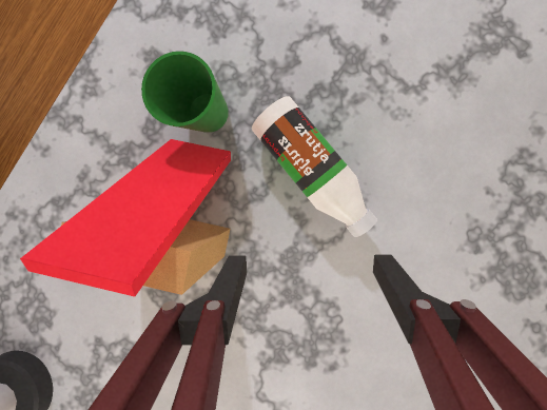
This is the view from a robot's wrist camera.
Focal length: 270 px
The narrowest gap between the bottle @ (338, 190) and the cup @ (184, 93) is 1.4 inches.
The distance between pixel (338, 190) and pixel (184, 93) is 7.6 inches.
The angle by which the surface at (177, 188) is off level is 55°.
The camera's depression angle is 83°.
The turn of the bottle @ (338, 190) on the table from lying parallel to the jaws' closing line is 51°.
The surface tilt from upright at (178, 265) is 90°.
